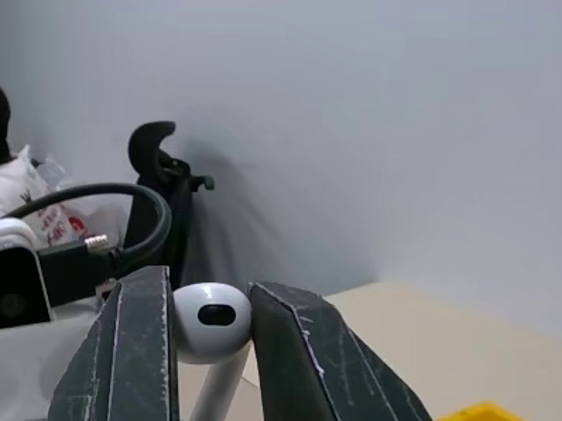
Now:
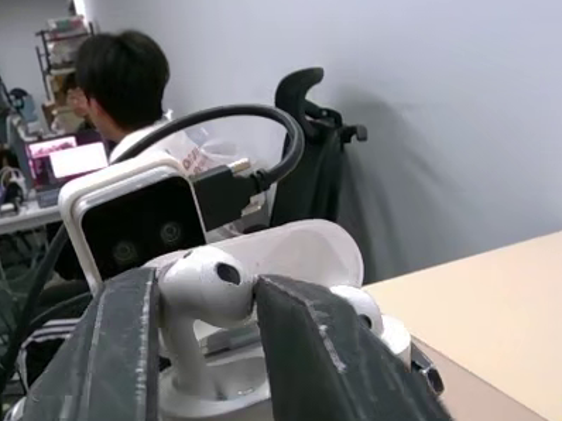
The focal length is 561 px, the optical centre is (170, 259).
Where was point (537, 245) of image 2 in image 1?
[350, 296]
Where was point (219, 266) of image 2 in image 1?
moved
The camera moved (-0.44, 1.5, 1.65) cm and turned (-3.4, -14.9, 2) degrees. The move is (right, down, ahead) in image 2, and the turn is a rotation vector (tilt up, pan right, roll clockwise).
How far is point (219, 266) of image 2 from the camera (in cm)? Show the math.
In image 1: it moved, so can't triangulate
Depth ≈ 10.2 cm
